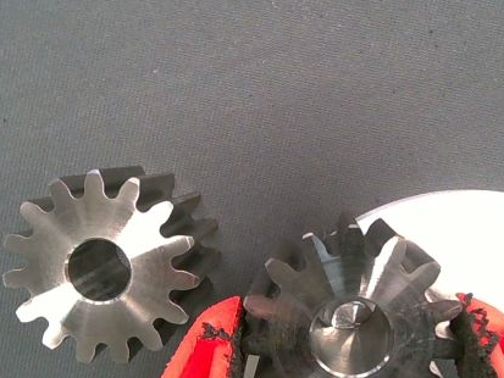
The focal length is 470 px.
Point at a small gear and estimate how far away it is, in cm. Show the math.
Location: (143, 238)
Endpoints: (26, 264), (214, 264)
Apparent size = 214 - 26 = 188 px
Actual size ≈ 4.7 cm
Depth = focal length · actual size / apparent size = 470 · 4.7 / 188 = 11.8 cm
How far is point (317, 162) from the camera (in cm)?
14.2
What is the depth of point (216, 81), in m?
0.14
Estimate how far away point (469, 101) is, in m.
0.14
